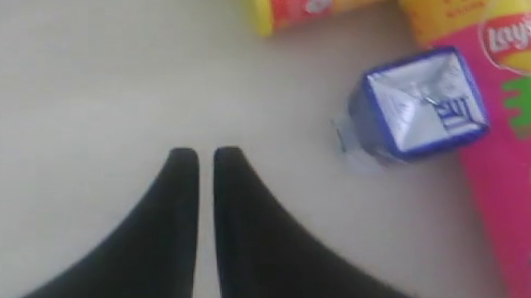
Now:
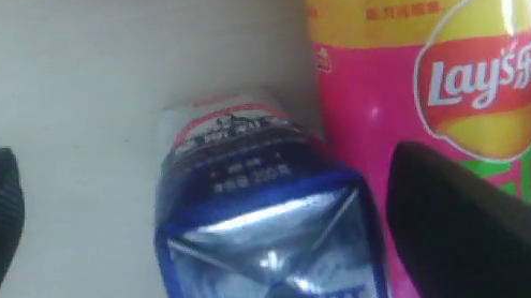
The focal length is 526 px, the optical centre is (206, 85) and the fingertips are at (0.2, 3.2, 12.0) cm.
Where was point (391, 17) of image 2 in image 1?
[459, 13]
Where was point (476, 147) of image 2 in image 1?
[523, 68]
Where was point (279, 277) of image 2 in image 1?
[422, 97]
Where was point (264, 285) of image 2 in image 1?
[416, 99]
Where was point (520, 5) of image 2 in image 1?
out of view
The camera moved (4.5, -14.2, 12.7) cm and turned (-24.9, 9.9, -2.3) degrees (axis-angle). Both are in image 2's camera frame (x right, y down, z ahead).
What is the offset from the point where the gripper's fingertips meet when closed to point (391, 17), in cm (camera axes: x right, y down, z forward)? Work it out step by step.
Match in image 1: (459, 13)
Lens distortion: small
With the camera's turn undone = (459, 13) rotated by (24.9, -9.9, 2.3) degrees = (392, -227)
Shift in y = -227 - 17 = -244 px
Pixels from centre = -227 - 85 = -312 px
Depth = (focal length · move down - pixels from centre · move ahead) / shift = (526 · (-14.2) - (-312) · 12.7) / (-244) = (-7469.2 - (-3962.4)) / (-244) = -3506.8 / (-244) = 14.4 cm
Right of the camera = (x - centre x) · depth / focal length = (391 - 206) · 14.4 / 526 = 5.1 cm
Down from the camera = (y - centre y) · depth / focal length = (17 - 85) · 14.4 / 526 = -1.9 cm
From the fingertips = (right, down, depth) - fingertips = (5.1, -1.9, 14.4) - (0.2, 3.2, 12.0) = (4.9, -5.1, 2.4) cm
Would closing now pinch that exact spot? no
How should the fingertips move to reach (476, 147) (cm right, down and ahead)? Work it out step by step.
Match in image 1: (523, 68)
Lens distortion: small
With the camera's turn undone = (523, 68) rotated by (24.9, -9.9, 2.3) degrees = (440, -156)
Shift in y = -156 - 147 = -303 px
Pixels from centre = -156 - 85 = -241 px
Depth = (focal length · move down - pixels from centre · move ahead) / shift = (526 · (-14.2) - (-241) · 12.7) / (-303) = (-7469.2 - (-3060.7)) / (-303) = -4408.5 / (-303) = 14.5 cm
Right of the camera = (x - centre x) · depth / focal length = (476 - 206) · 14.5 / 526 = 7.4 cm
Down from the camera = (y - centre y) · depth / focal length = (147 - 85) · 14.5 / 526 = 1.7 cm
From the fingertips = (right, down, depth) - fingertips = (7.4, 1.7, 14.5) - (0.2, 3.2, 12.0) = (7.2, -1.5, 2.5) cm
Would closing now pinch that exact spot? no
